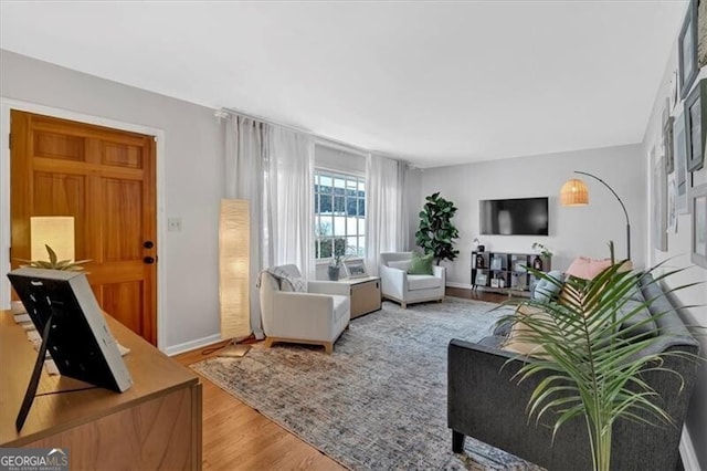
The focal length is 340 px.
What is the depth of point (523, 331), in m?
1.714
